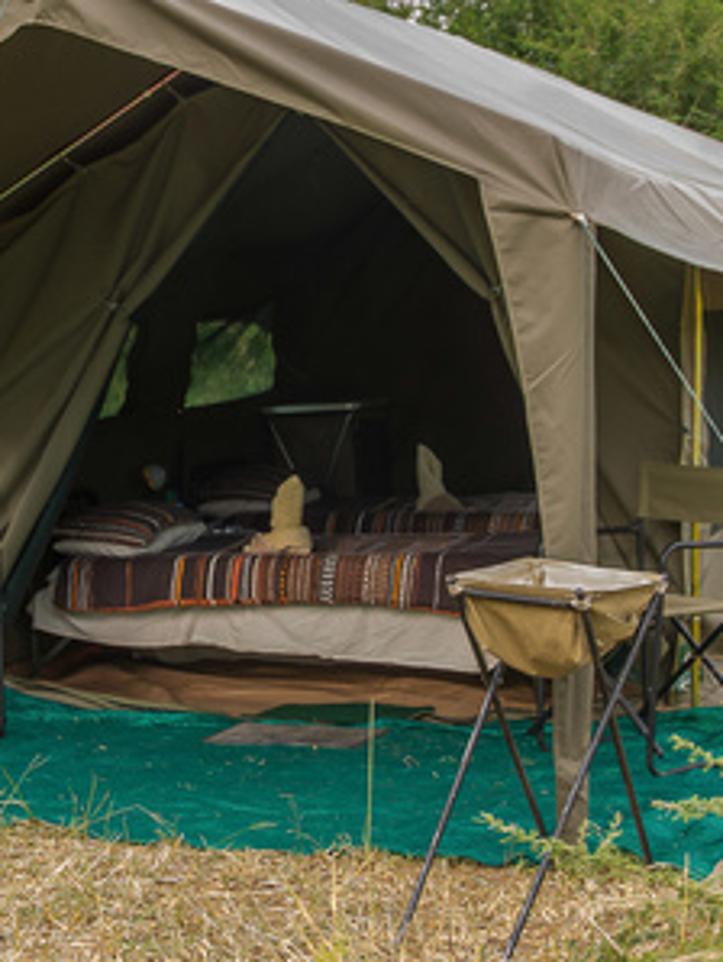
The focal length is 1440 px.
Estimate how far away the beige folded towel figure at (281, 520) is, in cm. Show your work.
Endpoints: (290, 474), (290, 554)
Actual span ≈ 26.1 cm
Span in the image = 554 − 474 = 80 px
Depth = focal length × actual span / span in the image = 1440 × 26.1 / 80 = 469.8 cm
